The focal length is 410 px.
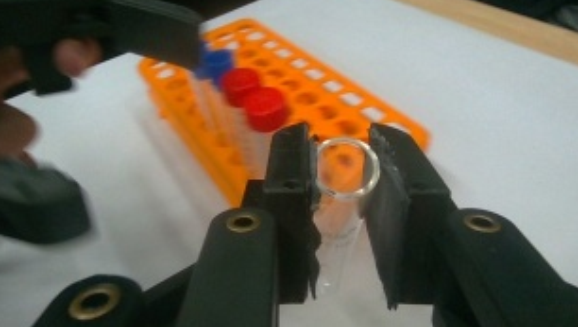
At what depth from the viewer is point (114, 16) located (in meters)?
0.166

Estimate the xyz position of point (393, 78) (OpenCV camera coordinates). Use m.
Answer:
(0.100, -0.082, 0.387)

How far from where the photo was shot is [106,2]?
0.162m

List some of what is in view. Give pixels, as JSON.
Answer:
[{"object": "clear glass tube", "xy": [340, 186]}]

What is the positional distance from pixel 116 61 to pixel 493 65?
40.7 cm

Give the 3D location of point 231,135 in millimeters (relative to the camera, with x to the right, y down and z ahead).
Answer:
(-33, -17, 239)

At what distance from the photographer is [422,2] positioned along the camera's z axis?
527mm

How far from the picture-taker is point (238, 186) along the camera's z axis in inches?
9.69

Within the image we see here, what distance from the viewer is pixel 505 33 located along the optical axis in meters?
0.454

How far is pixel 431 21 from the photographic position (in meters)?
0.455

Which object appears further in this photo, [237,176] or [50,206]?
[237,176]

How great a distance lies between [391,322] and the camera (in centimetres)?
22.8

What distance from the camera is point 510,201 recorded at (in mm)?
273

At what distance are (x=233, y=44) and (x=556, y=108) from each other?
0.286 metres

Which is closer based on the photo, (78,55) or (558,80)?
(78,55)

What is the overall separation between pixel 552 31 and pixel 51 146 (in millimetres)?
537

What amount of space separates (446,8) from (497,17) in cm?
6.2

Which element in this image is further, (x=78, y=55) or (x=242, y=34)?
(x=242, y=34)
